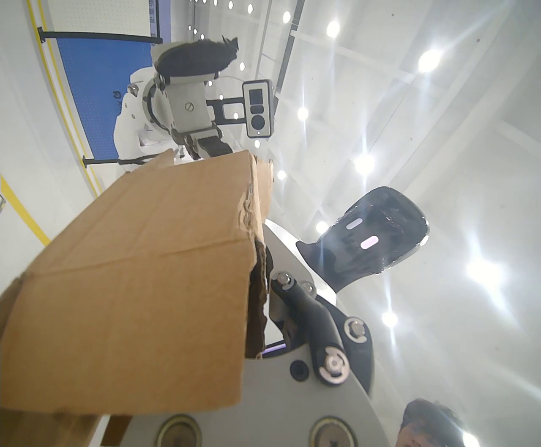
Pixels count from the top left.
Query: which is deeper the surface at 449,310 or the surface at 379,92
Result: surface at 379,92
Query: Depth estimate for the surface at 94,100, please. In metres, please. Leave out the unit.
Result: 2.17
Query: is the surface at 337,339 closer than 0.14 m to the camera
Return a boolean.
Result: True
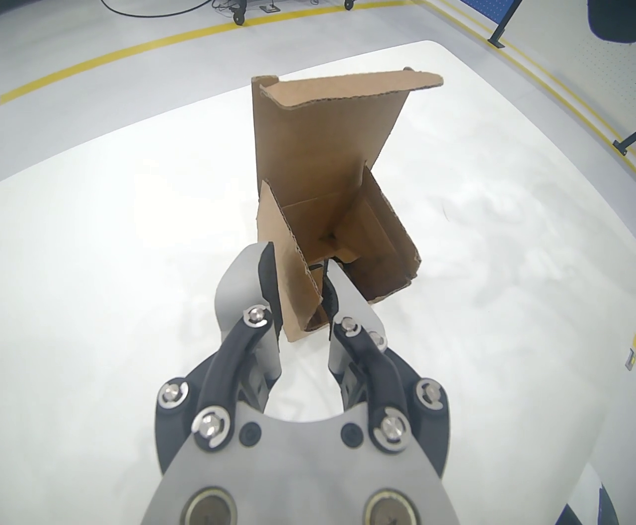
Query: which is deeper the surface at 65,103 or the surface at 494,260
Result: surface at 65,103
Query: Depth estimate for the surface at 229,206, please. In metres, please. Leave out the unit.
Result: 0.24
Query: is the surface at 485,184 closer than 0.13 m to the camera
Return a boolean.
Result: False
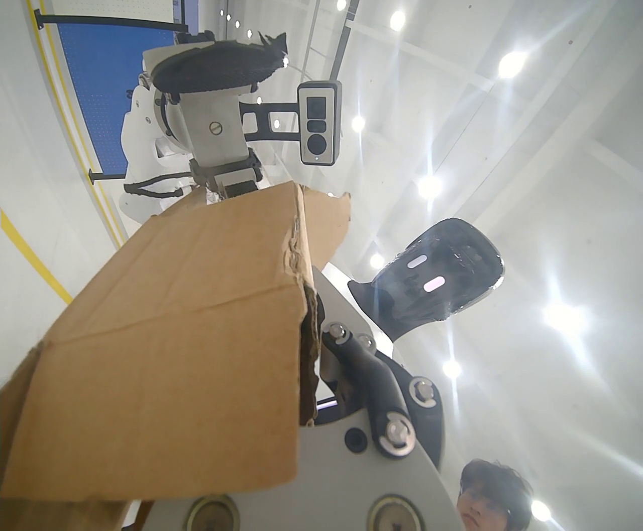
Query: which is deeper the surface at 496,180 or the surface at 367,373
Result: surface at 496,180
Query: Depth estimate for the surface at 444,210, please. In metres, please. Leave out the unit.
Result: 3.56
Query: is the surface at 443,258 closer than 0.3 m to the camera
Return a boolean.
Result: False
